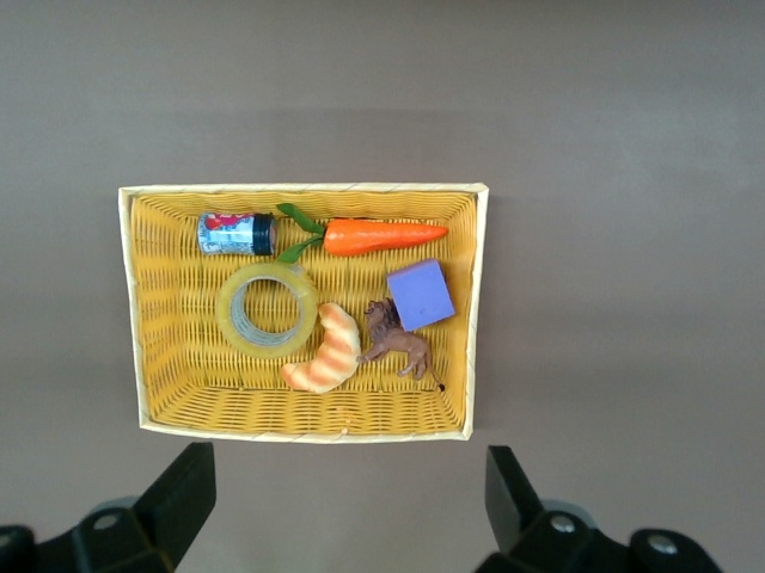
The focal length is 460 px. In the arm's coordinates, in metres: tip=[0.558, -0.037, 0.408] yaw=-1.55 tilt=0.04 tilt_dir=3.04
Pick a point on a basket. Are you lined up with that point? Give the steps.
Basket: at (300, 189)
Going straight down, the gripper lands at: (374, 285)
Error right in the image ≈ -0.074 m
Error up in the image ≈ 0.114 m
Image right, in the arm's axes = (cos(yaw), sin(yaw)) = (cos(-1.55), sin(-1.55)) = (0.021, -1.000)
Image up, in the arm's axes = (-sin(yaw), cos(yaw)) = (1.000, 0.021)
Move = error right · image right + error up · image up = -0.074 · (0.021, -1.000) + 0.114 · (1.000, 0.021) = (0.112, 0.076) m
Target = tip + move = (0.558, -0.037) + (0.112, 0.076) = (0.670, 0.039) m
Length of the move = √(0.112² + 0.076²) = 0.135 m
Lined up (within 0.02 m)? 0.135 ≥ 0.02, so no
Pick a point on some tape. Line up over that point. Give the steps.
Tape: at (268, 309)
Going straight down, the gripper lands at: (374, 285)
Error right in the image ≈ -0.131 m
Error up in the image ≈ -0.027 m
Image right, in the arm's axes = (cos(yaw), sin(yaw)) = (cos(-1.55), sin(-1.55)) = (0.021, -1.000)
Image up, in the arm's axes = (-sin(yaw), cos(yaw)) = (1.000, 0.021)
Move = error right · image right + error up · image up = -0.131 · (0.021, -1.000) + (-0.027) · (1.000, 0.021) = (-0.030, 0.130) m
Target = tip + move = (0.558, -0.037) + (-0.030, 0.130) = (0.528, 0.093) m
Length of the move = √((-0.030)² + 0.130²) = 0.133 m
Already lined up (within 0.02 m)? 0.133 ≥ 0.02, so no
